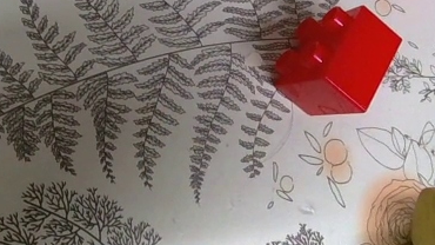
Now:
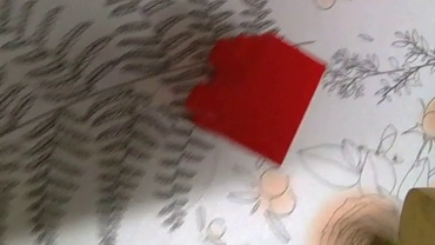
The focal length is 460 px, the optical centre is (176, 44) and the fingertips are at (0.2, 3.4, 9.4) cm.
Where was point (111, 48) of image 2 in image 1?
[217, 12]
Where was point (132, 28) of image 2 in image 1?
out of view
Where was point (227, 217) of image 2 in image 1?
[296, 175]
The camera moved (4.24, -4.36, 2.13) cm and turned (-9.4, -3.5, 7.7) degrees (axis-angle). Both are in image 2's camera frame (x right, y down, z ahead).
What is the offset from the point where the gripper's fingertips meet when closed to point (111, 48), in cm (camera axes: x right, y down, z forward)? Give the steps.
Match in image 1: (217, 12)
Lens distortion: small
With the camera's turn undone = (217, 12) rotated by (9.4, 3.5, -7.7) degrees = (237, -73)
Parallax in x = 237 − 111 = 126 px
Pixels from centre = 237 − 176 = 61 px
Depth = (focal length × move right − pixels from centre × move ahead) / parallax = (460 × 4.24 − 61 × 2.13) / 126 = (1950.4 − 129.93) / 126 = 1820.47 / 126 = 14.4 cm
Right of the camera = (x − centre x) × depth / focal length = (111 − 176) × 14.4 / 460 = -2.0 cm
Down from the camera = (y − centre y) × depth / focal length = (48 − 44) × 14.4 / 460 = 0.1 cm
From the fingertips = (right, down, depth) − fingertips = (-2.0, 0.1, 14.4) − (0.2, 3.4, 9.4) = (-2.2, -3.3, 5.0) cm
Between the fingers? no
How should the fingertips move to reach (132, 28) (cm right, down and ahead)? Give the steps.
Match in image 1: out of view, so can't triangulate
Depth by eye ≈ 14.7 cm
Right of the camera = (x − centre x) × depth / focal length = (132 − 176) × 14.7 / 460 = -1.4 cm
Down from the camera = (y − centre y) × depth / focal length = (28 − 44) × 14.7 / 460 = -0.5 cm
From the fingertips = (right, down, depth) − fingertips = (-1.4, -0.5, 14.7) − (0.2, 3.4, 9.4) = (-1.6, -3.9, 5.3) cm
Between the fingers? no
